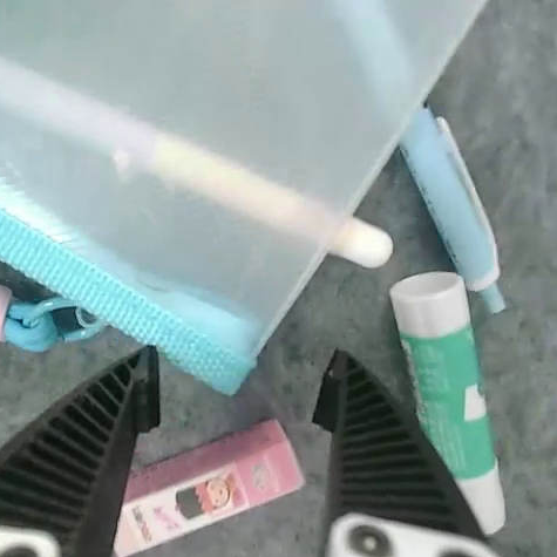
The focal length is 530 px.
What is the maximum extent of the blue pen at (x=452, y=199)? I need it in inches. 2.7 in
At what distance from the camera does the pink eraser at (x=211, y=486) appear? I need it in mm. 152 mm
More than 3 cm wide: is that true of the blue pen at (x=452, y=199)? no
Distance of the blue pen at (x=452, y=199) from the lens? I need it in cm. 15.6 cm
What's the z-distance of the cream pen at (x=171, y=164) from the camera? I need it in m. 0.145 m
